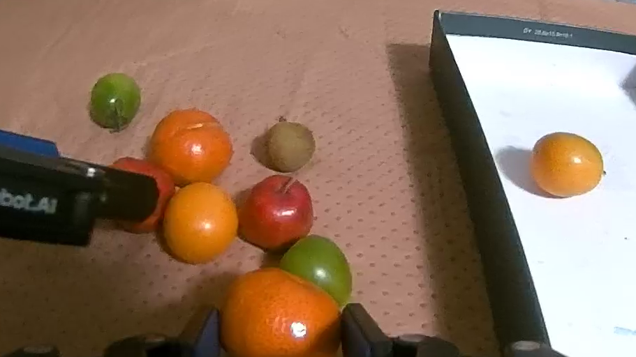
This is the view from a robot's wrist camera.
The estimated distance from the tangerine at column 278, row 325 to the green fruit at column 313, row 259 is 6.2 centimetres.
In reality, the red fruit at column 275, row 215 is 3.0 centimetres wide.
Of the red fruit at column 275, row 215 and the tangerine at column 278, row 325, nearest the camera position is the tangerine.
